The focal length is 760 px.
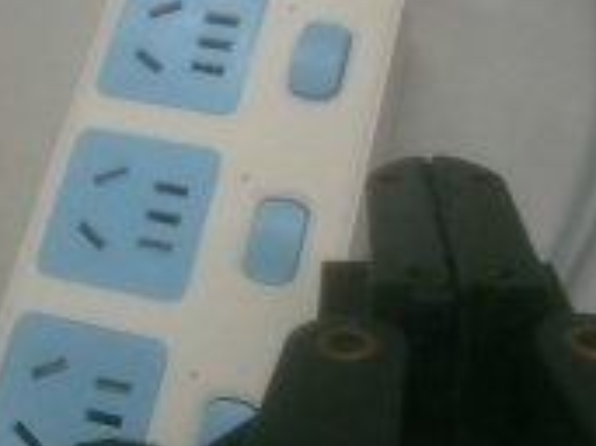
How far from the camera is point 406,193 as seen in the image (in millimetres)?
106

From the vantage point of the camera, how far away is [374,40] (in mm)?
169

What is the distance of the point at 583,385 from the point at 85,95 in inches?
5.50

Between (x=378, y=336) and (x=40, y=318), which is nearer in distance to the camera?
(x=378, y=336)

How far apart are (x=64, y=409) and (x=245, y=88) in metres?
0.08

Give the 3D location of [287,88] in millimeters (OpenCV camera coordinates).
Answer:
(-2, -30, 169)

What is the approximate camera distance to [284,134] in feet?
0.55

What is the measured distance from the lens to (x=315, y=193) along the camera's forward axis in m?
0.16

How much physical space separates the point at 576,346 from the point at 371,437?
0.02 metres

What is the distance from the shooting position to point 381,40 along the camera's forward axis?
169mm

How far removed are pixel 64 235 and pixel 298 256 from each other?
5.1 centimetres

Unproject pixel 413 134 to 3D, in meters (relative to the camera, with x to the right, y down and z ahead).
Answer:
(0.030, -0.023, 0.192)

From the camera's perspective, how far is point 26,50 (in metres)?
0.22

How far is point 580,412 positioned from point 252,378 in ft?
0.33

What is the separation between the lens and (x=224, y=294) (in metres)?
0.16

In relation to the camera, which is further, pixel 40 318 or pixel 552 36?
pixel 552 36

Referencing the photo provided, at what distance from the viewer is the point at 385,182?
0.11m

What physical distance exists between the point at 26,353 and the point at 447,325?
4.34 inches

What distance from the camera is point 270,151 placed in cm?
16.6

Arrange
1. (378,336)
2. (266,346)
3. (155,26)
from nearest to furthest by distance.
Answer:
(378,336) < (266,346) < (155,26)

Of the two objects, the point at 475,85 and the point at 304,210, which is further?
the point at 475,85

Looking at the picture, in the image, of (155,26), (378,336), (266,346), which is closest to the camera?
(378,336)

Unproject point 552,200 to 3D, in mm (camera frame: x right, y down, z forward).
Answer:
(63, -6, 182)
